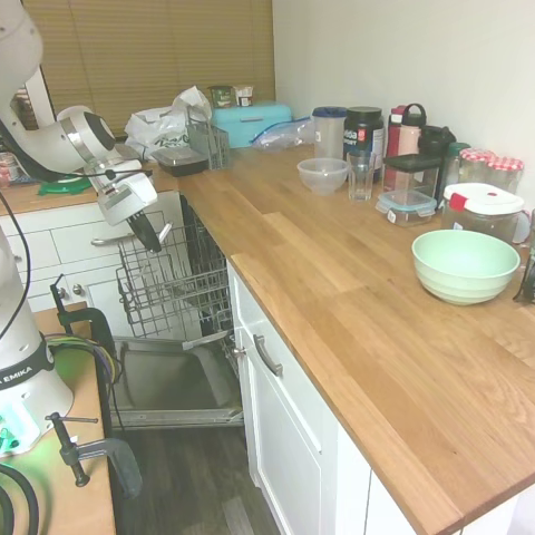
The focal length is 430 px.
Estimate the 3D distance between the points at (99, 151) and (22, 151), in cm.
13.3
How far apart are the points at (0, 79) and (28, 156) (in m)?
0.169
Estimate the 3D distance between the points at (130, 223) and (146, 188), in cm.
12.4
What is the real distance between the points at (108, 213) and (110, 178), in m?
0.134
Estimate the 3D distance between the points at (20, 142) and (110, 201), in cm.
24.5
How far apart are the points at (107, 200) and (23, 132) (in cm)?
25.7
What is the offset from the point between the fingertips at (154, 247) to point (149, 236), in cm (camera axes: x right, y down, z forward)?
-0.4, -2.6, -1.9
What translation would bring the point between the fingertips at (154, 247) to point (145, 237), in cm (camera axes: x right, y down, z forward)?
-1.4, -2.3, -2.0
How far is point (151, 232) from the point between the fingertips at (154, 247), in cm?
4.0
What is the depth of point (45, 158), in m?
0.847
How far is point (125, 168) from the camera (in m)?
0.943
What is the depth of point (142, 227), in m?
1.019
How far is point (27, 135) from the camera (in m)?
0.805
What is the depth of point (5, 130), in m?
0.773
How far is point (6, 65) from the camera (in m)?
0.673
